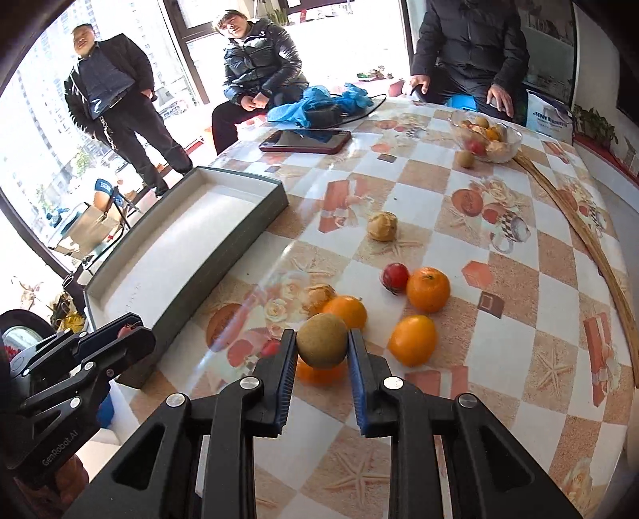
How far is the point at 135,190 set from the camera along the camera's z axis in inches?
55.49

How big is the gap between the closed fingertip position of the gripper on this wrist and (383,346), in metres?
0.072

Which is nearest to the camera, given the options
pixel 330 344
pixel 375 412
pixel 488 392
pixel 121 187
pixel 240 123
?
pixel 375 412

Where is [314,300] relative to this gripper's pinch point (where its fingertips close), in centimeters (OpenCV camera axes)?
(-0.7, -1.5, 6.3)

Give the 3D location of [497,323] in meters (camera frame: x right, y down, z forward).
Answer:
(0.148, 0.042, 0.167)

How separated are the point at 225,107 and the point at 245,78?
0.731 feet

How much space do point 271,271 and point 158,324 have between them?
4.94 inches

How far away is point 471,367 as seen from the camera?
0.154 metres

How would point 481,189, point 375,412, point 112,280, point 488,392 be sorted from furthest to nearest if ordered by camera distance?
point 112,280
point 481,189
point 488,392
point 375,412

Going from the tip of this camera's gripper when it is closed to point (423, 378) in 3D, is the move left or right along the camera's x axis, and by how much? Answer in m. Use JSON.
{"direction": "right", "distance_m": 0.074}

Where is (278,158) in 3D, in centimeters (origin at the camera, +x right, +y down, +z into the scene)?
(-7.2, -19.3, 38.0)

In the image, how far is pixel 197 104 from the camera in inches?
61.71

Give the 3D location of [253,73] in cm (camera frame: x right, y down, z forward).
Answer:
(-38.5, -112.2, 100.8)

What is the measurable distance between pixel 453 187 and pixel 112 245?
1502 millimetres

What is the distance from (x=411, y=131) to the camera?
1.184ft

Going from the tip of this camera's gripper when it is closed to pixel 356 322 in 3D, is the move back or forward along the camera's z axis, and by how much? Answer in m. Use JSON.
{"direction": "forward", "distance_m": 0.042}

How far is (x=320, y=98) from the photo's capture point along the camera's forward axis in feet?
1.290

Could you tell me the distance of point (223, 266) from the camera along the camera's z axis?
0.800 ft

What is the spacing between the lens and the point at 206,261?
222 millimetres

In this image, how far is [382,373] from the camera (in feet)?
0.280

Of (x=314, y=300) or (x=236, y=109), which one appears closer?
(x=314, y=300)

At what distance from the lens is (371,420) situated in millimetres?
64

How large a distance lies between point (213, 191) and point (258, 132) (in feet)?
0.685

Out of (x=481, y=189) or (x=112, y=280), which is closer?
(x=481, y=189)

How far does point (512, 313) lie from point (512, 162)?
0.279 m

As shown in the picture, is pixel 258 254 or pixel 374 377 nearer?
pixel 374 377

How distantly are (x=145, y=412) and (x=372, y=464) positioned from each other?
0.220 metres
